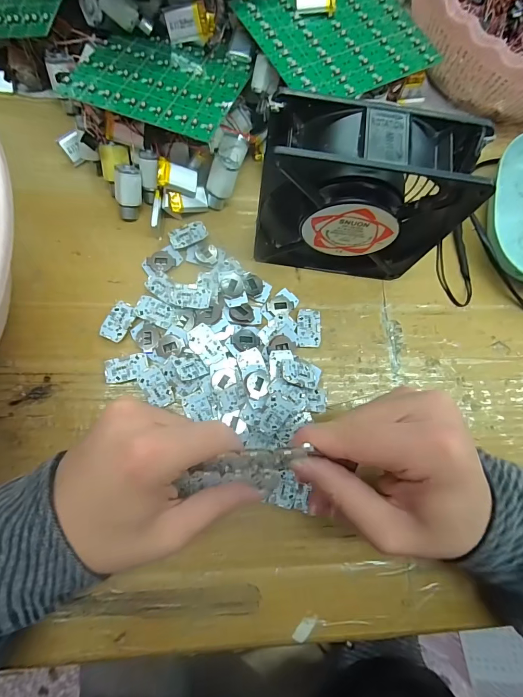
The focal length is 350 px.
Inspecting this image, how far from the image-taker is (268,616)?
231 millimetres

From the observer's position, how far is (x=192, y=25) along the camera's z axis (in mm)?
258

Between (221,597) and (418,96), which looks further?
(418,96)

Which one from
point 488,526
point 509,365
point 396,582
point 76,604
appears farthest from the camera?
point 509,365

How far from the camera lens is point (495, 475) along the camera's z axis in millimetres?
189

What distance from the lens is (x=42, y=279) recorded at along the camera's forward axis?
264 mm

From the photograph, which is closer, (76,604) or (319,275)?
(76,604)

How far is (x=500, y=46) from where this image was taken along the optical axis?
251mm

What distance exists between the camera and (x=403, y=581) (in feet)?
0.801

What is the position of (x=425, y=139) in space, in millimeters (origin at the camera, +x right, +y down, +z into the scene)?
(85, -109, 183)

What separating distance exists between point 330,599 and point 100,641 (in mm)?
148

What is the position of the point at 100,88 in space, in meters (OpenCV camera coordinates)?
(-0.107, -0.172, 0.233)

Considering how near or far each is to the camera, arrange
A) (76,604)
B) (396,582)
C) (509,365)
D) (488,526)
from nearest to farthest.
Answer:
(488,526), (76,604), (396,582), (509,365)

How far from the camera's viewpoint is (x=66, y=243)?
0.897 feet

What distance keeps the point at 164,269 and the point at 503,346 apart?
279mm

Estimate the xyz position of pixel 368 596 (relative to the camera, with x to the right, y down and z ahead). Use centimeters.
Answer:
(7.3, 16.8, 23.9)

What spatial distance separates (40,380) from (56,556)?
0.425 feet

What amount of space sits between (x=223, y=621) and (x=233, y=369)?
0.163 meters

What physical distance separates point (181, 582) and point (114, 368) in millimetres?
150

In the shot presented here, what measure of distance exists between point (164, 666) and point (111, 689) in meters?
0.070

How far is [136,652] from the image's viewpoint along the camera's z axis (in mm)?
221

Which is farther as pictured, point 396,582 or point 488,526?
point 396,582

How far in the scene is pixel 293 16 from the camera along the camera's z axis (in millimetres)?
257
